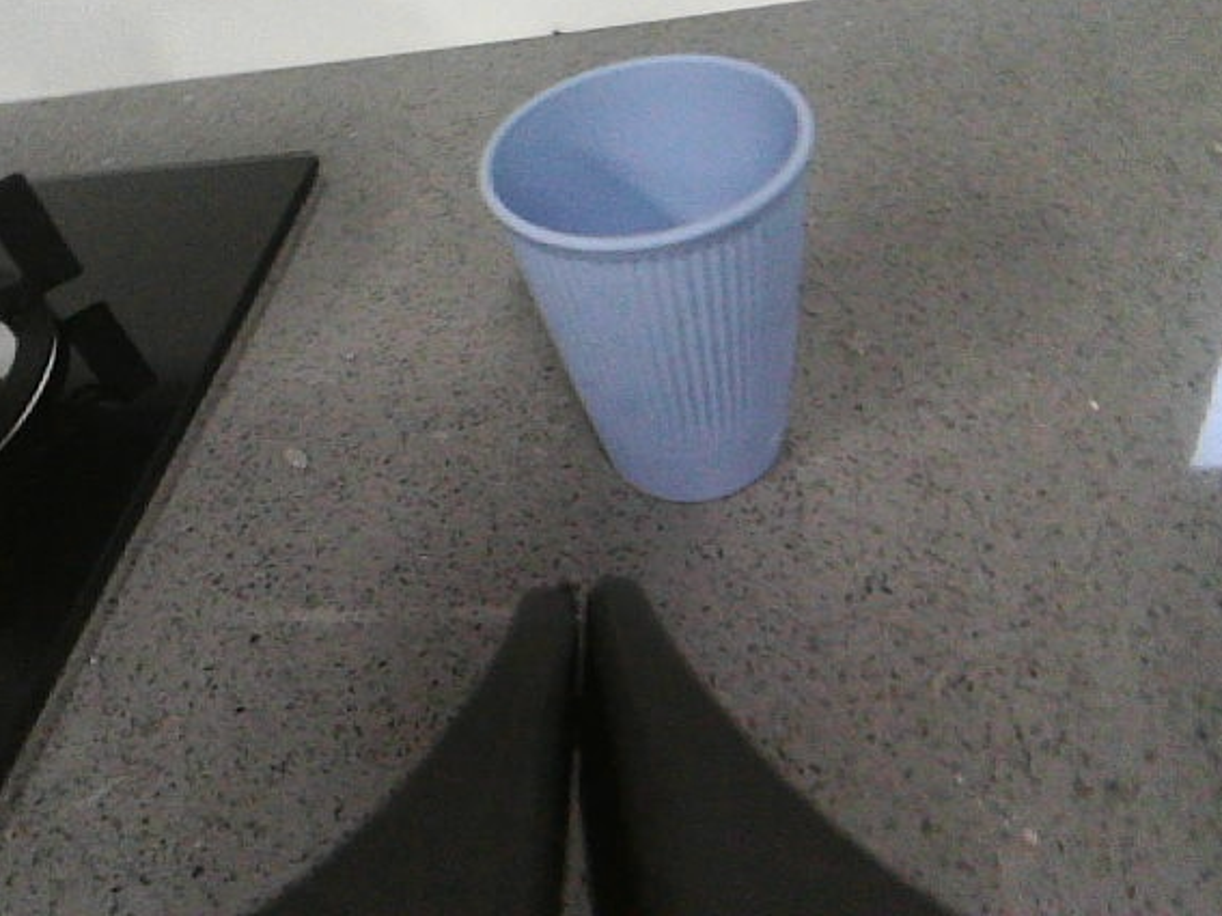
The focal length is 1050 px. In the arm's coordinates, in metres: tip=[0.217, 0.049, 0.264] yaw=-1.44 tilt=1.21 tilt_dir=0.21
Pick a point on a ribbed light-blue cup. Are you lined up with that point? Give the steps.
Ribbed light-blue cup: pixel (647, 184)
Spot straight below the gripper: below the image
Offset right in the image ≈ 0.006 m
Offset up in the image ≈ 0.199 m
Image right, in the arm's axes = (cos(yaw), sin(yaw)) = (cos(-1.44), sin(-1.44)) = (0.130, -0.991)
Image up, in the arm's axes = (-sin(yaw), cos(yaw)) = (0.991, 0.130)
Move = offset right × image right + offset up × image up = 0.006 × (0.130, -0.991) + 0.199 × (0.991, 0.130) = (0.198, 0.020) m
Target = tip + move = (0.217, 0.049) + (0.198, 0.020) = (0.415, 0.069) m
Length of the move = √(0.198² + 0.020²) = 0.199 m
Lined up (within 0.02 m)? 0.199 ≥ 0.02, so no
